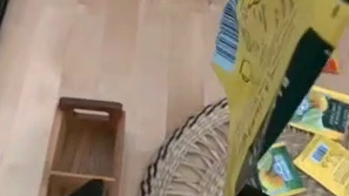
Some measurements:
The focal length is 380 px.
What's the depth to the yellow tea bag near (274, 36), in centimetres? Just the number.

9.8

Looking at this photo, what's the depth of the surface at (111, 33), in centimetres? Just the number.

54.6

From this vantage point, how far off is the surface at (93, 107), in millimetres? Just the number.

410

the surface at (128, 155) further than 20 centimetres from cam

Yep.

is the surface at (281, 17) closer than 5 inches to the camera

Yep.

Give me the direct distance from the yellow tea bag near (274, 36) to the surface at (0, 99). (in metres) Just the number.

0.442

